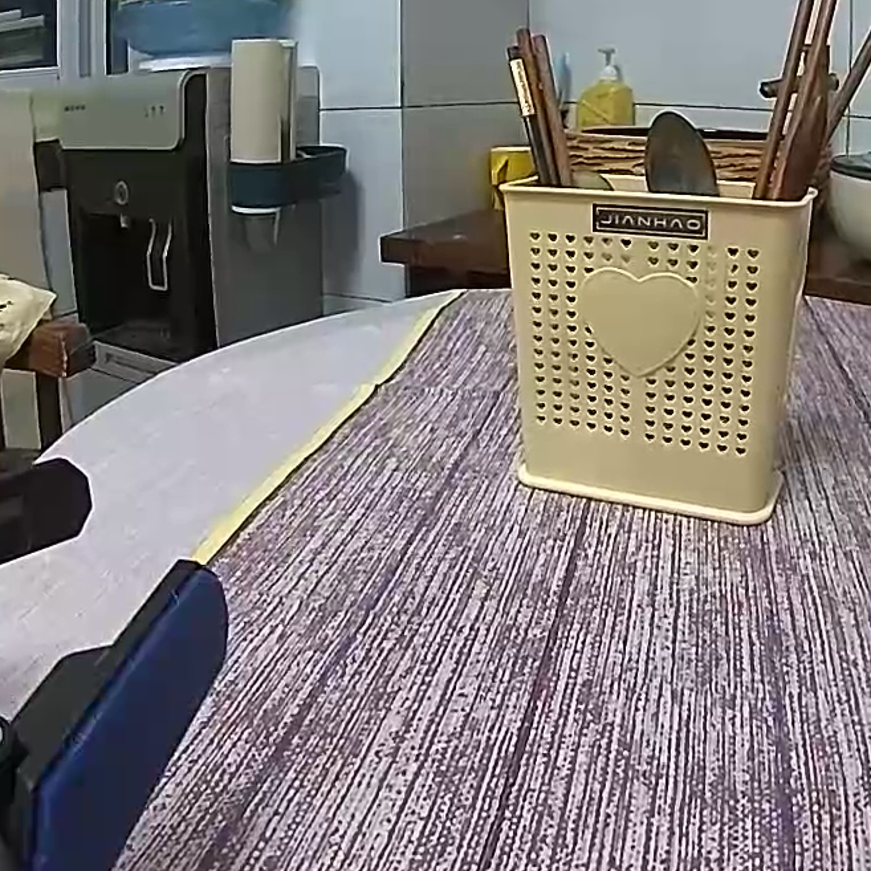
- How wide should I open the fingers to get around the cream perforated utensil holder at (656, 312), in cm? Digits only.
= 13.2
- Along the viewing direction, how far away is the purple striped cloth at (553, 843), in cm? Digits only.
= 19.9
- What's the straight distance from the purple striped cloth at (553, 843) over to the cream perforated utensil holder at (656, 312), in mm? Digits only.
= 233
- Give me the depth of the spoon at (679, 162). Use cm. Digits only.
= 40.3
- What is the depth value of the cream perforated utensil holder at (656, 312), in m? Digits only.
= 0.367
